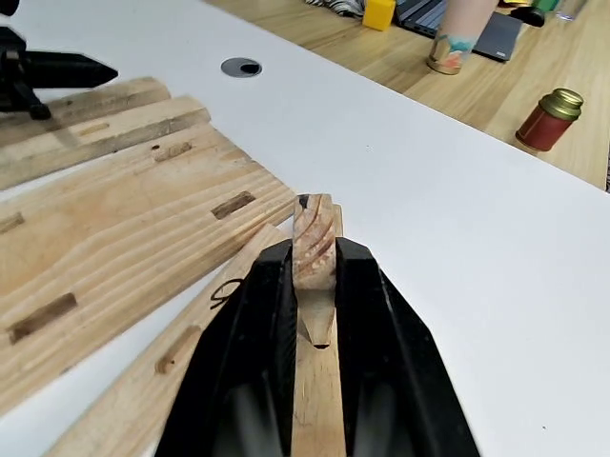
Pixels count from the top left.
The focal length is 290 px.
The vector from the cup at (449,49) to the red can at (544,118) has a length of 20.0 centimetres.
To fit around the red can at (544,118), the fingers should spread 5.1 centimetres.
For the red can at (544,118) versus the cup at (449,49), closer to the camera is the red can.
